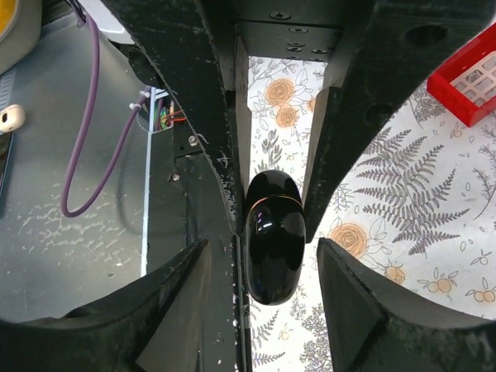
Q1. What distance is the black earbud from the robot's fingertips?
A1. About 2.2 cm

